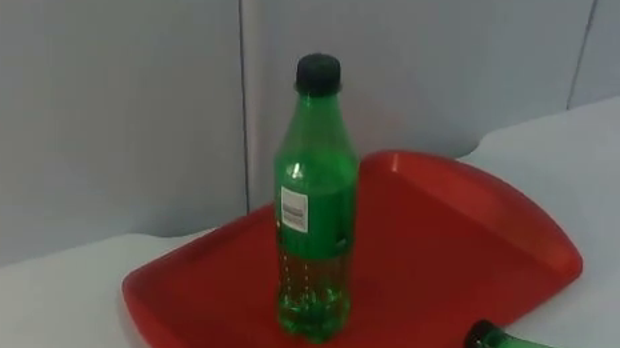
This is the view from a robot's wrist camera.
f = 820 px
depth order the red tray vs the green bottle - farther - the red tray
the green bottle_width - 6 cm
